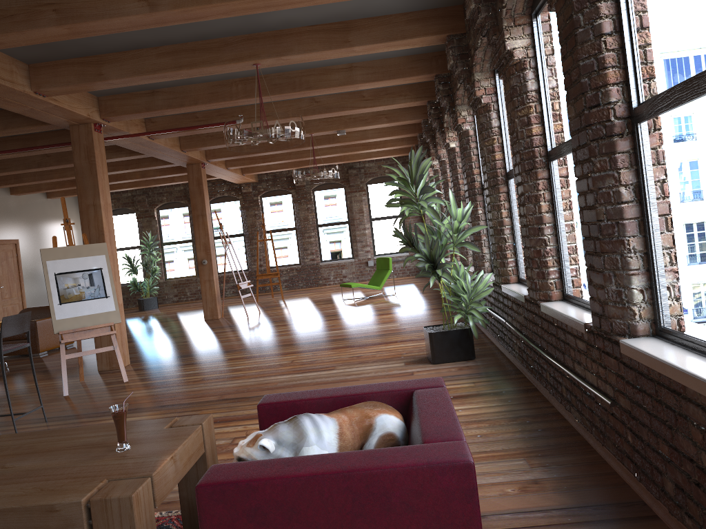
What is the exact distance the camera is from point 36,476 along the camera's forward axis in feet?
7.44

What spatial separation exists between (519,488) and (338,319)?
22.7ft

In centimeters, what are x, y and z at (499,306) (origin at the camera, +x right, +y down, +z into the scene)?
(144, 69, 602)

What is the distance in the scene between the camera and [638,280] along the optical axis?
9.16 ft

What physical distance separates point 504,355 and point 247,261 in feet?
39.0

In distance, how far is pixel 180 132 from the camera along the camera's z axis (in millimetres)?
9017

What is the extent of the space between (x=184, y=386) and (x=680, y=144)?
16.8ft

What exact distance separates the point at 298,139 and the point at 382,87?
2.90 metres

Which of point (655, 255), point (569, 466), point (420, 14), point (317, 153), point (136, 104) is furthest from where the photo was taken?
point (317, 153)

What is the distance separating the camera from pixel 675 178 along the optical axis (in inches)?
97.0

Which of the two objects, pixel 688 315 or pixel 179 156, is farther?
pixel 179 156

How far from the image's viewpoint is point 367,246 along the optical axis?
16634 mm

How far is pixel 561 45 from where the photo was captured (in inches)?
125

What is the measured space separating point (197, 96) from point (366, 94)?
2.52m

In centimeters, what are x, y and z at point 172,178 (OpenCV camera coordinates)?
(-442, -143, 1499)

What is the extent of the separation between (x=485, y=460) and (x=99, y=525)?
6.81 feet

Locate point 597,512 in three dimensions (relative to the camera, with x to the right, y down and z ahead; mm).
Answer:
(1052, 1189, 2630)

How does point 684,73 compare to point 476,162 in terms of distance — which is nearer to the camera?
point 684,73

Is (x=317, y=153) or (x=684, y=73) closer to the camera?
(x=684, y=73)

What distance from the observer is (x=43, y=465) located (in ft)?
7.83

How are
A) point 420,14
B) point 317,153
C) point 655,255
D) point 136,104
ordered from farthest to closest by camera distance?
point 317,153 > point 136,104 > point 420,14 > point 655,255

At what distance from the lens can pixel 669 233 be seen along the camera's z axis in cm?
257

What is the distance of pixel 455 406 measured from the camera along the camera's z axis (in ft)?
14.5
